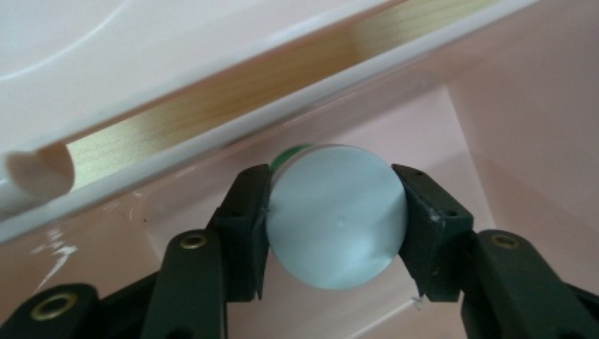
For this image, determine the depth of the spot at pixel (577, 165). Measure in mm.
145 millimetres.
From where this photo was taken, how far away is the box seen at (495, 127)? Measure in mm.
179 millimetres.
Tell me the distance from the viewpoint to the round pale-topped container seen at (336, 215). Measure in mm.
The depth is 85 millimetres.
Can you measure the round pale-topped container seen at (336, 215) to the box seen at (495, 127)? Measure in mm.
Looks like 145 millimetres.
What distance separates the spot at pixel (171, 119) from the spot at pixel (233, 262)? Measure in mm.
My estimate is 120 millimetres.
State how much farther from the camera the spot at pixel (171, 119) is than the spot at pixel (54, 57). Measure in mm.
About 104 millimetres.
